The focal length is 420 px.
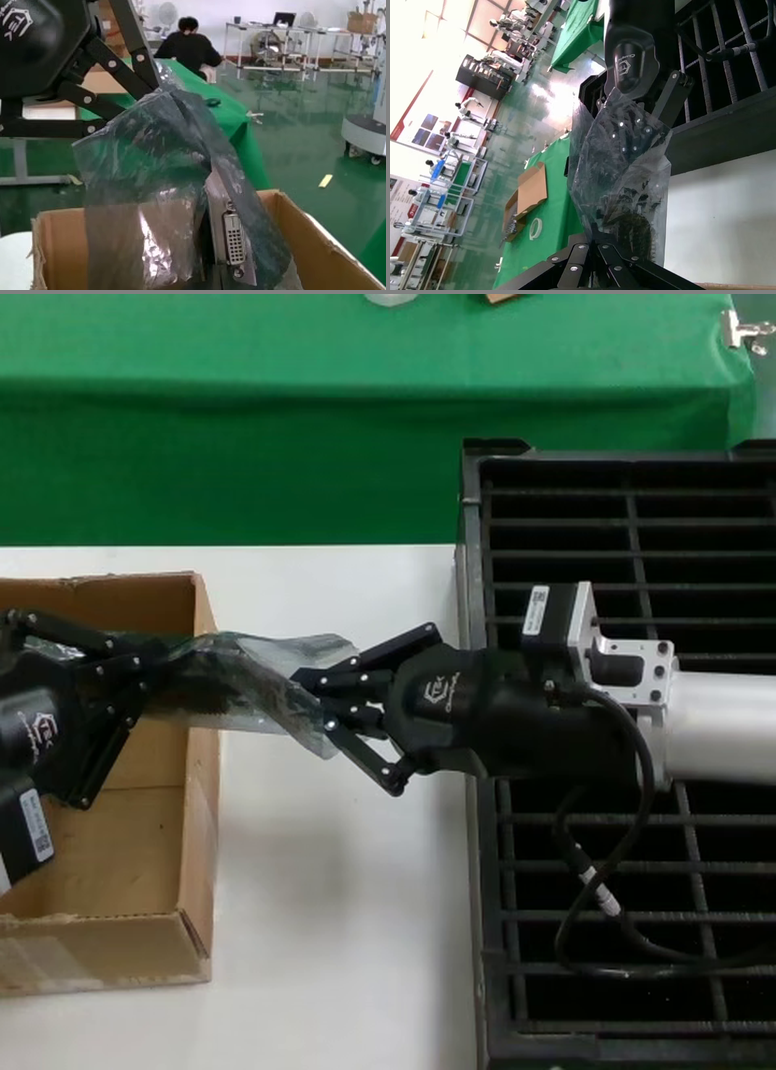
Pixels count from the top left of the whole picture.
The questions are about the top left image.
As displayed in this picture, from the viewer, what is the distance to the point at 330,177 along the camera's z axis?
2.76 m

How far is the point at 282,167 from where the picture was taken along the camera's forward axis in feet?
9.43

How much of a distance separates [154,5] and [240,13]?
1.16 m

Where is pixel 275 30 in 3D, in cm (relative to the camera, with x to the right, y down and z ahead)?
(109.4, -150.8, 548.9)

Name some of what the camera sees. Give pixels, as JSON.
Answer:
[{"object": "packaging", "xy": [161, 205]}, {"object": "graphics card", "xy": [231, 236]}]

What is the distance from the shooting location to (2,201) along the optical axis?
2.24 metres

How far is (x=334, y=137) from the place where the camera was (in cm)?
352.8

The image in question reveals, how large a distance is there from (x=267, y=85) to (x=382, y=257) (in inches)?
164.22

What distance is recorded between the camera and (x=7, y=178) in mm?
2418

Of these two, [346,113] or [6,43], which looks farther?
[346,113]

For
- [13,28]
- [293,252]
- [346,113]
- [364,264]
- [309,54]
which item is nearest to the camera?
[13,28]

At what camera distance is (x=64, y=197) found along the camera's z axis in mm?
2325

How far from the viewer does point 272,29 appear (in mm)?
5440

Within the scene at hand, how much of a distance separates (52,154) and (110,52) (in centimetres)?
280.1

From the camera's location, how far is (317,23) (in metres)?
5.81

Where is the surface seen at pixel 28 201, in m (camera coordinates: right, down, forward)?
(-0.874, 0.301, 2.258)

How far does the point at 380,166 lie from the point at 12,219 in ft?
7.87

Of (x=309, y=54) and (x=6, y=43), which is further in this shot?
(x=309, y=54)
